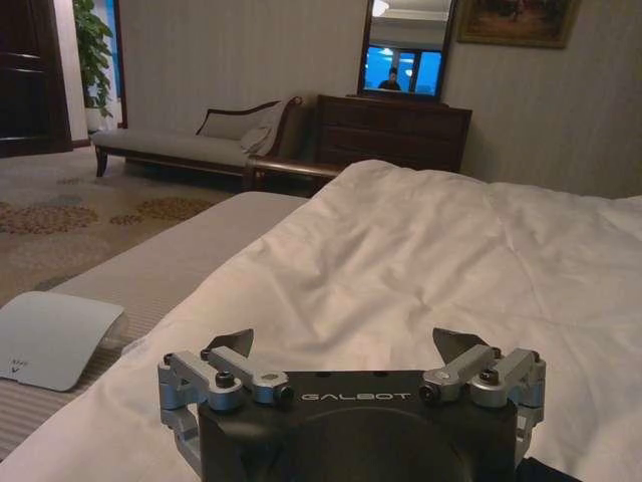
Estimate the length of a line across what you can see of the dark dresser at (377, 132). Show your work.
Actual span: about 110.7 cm
Opposite edges: (317, 130), (465, 137)
Span in the image = sqrt((465 - 317)^2 + (137 - 130)^2) = 148 px
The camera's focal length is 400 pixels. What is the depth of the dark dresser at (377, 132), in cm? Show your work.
Depth = focal length * actual span / span in the image = 400 * 110.7 / 148 = 299.2 cm
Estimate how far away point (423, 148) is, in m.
2.962
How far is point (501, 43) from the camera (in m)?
3.039
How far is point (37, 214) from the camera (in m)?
2.375
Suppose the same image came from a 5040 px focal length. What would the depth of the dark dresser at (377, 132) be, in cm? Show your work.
Depth = focal length * actual span / span in the image = 5040 * 110.7 / 148 = 3769.8 cm
